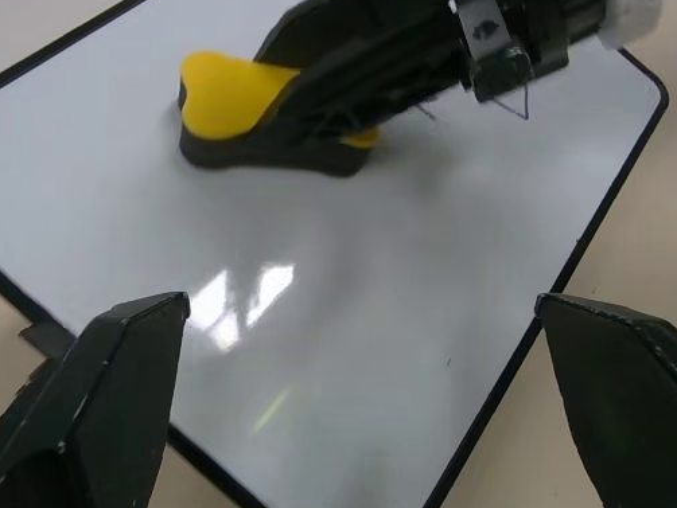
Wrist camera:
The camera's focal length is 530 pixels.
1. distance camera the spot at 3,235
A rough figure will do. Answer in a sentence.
From where the picture was taken, the spot at 3,235 is about 14 cm away.
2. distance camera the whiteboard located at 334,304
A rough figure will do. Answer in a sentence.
From where the picture was taken, the whiteboard located at 334,304 is about 18 cm away.
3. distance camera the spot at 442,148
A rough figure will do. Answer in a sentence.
From where the picture was taken, the spot at 442,148 is about 22 cm away.
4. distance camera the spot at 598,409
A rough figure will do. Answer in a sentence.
From where the picture was taken, the spot at 598,409 is about 8 cm away.
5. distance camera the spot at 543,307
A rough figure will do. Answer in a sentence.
From where the picture was taken, the spot at 543,307 is about 11 cm away.
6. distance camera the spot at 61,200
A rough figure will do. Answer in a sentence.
From where the picture was taken, the spot at 61,200 is about 16 cm away.
